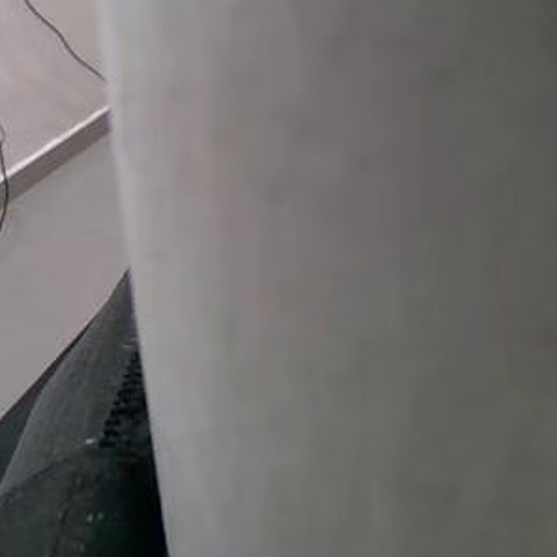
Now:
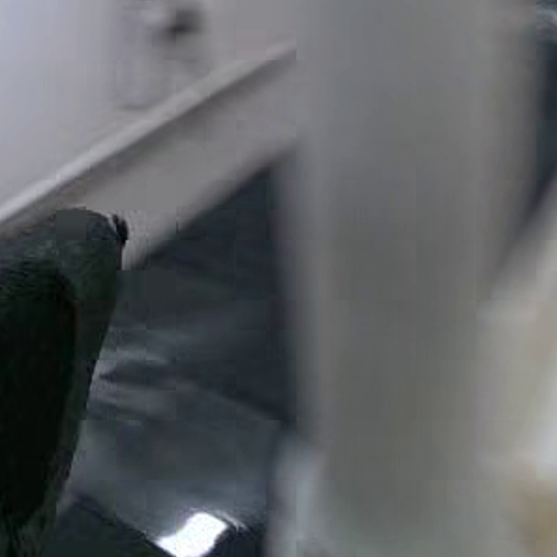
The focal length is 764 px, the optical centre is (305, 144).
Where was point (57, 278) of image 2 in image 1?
on the gripper
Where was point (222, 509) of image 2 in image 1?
out of view
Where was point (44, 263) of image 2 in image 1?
on the gripper
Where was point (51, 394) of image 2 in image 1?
on the gripper
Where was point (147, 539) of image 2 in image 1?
out of view
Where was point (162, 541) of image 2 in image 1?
out of view
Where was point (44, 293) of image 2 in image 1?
on the gripper
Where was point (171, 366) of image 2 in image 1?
out of view
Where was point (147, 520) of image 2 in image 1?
out of view
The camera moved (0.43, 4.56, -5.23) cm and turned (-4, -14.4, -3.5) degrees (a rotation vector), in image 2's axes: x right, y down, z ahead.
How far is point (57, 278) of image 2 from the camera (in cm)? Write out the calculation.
Same point in image 1: it moves with the camera, so can't triangulate
Depth ≈ 7.8 cm
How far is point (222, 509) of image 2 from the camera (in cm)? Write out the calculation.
Same point in image 1: out of view, so can't triangulate
Depth ≈ 23.5 cm
